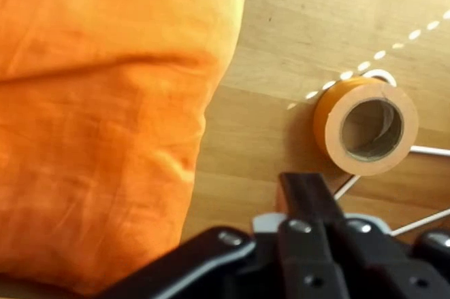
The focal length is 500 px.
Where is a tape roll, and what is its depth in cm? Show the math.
Position in the image: (368, 159)
Endpoints: (330, 88), (401, 159)
Span in pixels = sqrt((401 - 330)**2 + (159 - 88)**2) = 100 px
Physical span ~ 12.6 cm
Depth = focal length * physical span / span in pixels = 500 * 12.6 / 100 = 63.0 cm
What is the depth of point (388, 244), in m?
0.120
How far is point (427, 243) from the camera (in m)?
0.120
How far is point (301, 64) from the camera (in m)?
0.619
